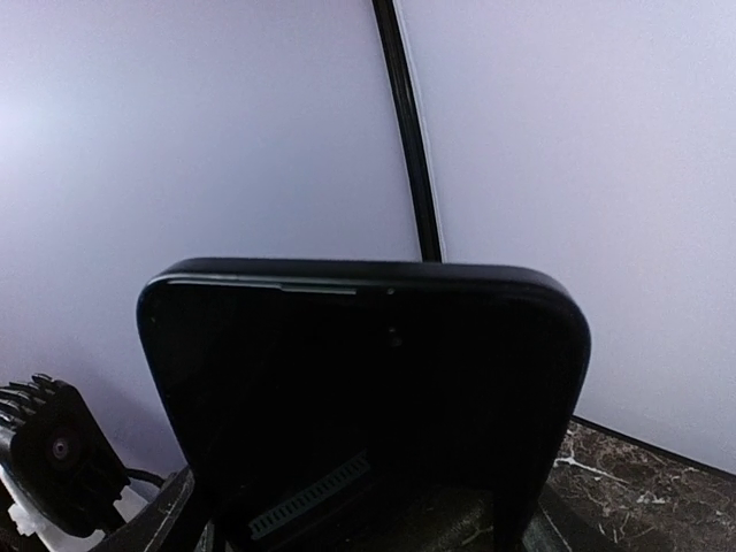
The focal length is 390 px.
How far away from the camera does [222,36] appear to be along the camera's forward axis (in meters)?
0.529

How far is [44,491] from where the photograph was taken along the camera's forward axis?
0.083 metres

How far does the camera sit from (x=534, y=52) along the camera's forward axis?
48.3 centimetres

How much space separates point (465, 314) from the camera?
0.050m

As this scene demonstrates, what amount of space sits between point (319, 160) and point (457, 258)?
0.330m

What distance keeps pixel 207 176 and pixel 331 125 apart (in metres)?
0.240

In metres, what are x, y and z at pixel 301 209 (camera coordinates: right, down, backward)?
(-0.095, -0.115, -0.662)

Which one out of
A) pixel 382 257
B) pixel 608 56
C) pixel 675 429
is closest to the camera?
pixel 608 56

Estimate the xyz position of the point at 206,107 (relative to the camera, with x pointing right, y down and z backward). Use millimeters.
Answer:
(-233, -262, -542)

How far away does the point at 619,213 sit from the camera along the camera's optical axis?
0.463 meters

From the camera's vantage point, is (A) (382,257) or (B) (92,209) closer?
(B) (92,209)

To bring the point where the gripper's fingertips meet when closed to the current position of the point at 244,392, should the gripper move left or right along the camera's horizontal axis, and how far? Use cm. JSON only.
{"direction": "left", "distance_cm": 1.9}

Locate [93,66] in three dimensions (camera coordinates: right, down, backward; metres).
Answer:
(-0.386, -0.309, -0.431)

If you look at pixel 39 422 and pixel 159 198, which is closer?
pixel 39 422

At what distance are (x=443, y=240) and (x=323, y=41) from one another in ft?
1.489

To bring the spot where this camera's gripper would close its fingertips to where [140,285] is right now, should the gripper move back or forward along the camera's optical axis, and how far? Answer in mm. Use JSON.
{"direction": "forward", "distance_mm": 439}

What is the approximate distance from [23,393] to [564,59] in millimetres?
640

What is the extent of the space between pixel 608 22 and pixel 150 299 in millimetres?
587

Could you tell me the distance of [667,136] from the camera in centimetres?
36.8

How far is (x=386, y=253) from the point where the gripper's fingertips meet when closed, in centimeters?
69.0

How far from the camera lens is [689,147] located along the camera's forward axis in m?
0.348

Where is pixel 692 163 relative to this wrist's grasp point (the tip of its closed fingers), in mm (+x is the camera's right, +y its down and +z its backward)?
(415, -192, -258)

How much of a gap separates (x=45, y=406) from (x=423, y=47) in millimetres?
769

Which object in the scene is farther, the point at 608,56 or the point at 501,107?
the point at 501,107

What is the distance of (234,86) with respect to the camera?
0.559 m

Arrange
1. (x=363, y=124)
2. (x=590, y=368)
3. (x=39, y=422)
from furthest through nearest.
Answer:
1. (x=363, y=124)
2. (x=590, y=368)
3. (x=39, y=422)

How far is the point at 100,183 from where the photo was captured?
0.475 metres
